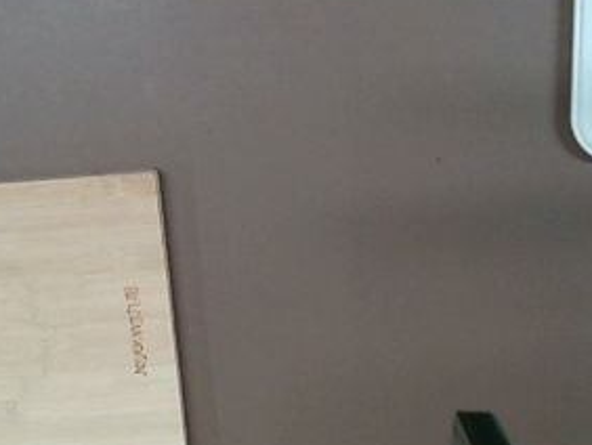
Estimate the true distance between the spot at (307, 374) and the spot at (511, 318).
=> 6.3 inches
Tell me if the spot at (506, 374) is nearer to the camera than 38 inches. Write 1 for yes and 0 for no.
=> 1
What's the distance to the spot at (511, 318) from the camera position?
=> 24.6 inches
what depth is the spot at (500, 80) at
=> 23.0 inches
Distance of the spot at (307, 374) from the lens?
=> 24.9 inches
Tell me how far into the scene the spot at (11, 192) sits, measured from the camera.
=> 22.7 inches
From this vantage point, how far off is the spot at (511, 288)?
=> 24.4 inches
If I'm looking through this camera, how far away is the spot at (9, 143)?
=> 22.9 inches
